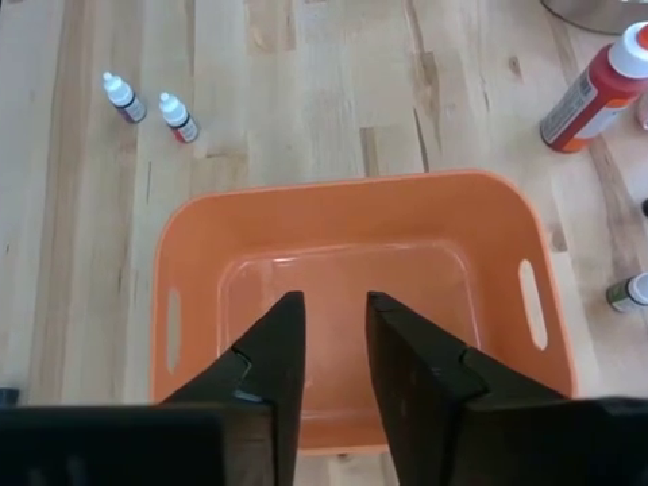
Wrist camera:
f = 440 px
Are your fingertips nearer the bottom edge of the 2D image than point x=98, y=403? no
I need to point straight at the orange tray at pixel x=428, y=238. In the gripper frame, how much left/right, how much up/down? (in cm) right 8 cm, down 5 cm
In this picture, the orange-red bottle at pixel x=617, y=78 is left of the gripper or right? right
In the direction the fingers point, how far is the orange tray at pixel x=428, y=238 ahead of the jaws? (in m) 0.19 m
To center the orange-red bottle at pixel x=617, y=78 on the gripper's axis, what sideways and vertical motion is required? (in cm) right 17 cm, up 6 cm
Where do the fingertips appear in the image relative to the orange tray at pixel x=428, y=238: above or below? below
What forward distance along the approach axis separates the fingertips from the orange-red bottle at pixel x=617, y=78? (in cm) 17 cm
